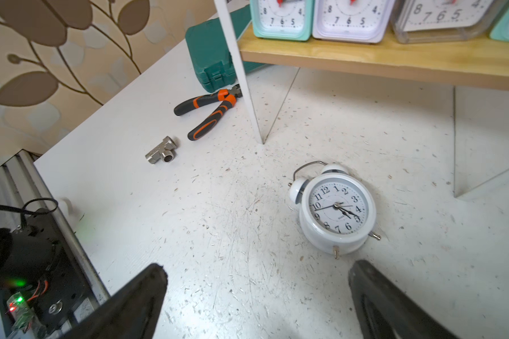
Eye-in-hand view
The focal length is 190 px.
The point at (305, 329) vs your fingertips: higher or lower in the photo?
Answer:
Lower
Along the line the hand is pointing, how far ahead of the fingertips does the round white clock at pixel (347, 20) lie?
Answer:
Around 0.129 m
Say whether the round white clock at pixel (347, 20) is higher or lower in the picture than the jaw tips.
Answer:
Higher
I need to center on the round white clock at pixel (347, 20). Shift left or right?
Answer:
Right
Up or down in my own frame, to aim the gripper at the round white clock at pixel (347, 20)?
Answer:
Up
